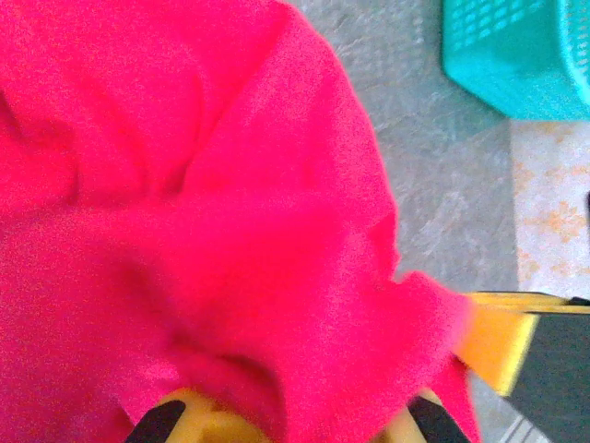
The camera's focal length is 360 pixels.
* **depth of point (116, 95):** 0.14 metres.
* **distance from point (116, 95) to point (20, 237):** 0.06 metres.
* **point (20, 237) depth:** 0.12 metres.
